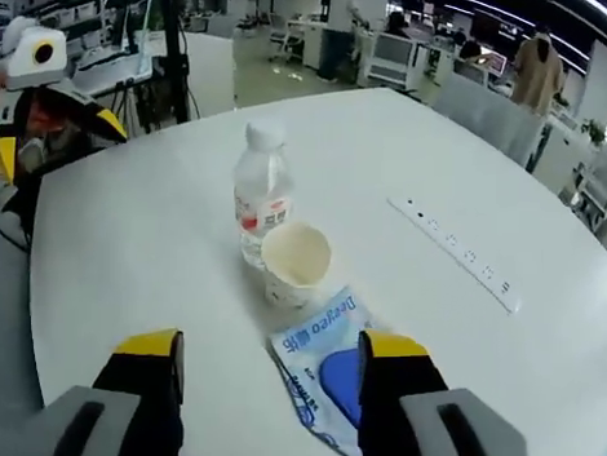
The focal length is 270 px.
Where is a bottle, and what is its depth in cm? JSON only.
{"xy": [264, 184], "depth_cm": 24.5}
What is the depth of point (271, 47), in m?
4.366
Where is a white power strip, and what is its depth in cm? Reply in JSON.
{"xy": [490, 277], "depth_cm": 30.4}
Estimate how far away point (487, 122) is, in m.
0.724
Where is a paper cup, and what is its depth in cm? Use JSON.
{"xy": [295, 248], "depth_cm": 26.7}
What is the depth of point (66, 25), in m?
2.571
